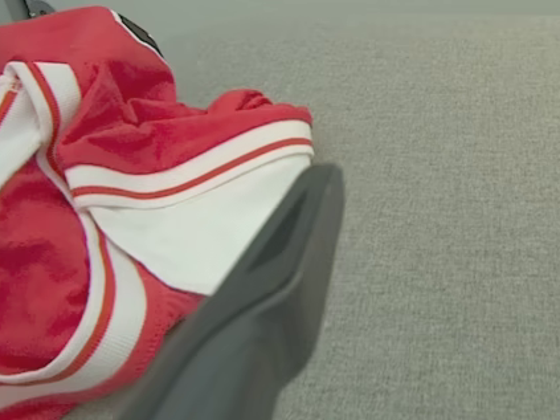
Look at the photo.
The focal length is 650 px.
Of the spot at [44, 368] and the spot at [159, 109], the one sitting further away is the spot at [159, 109].
Comparing the spot at [437, 312] with the spot at [257, 297], the nearer to the camera is the spot at [257, 297].
The spot at [25, 262] appears at a camera distance of 24 centimeters.
From the lens, the spot at [212, 146] is about 30 centimeters away.
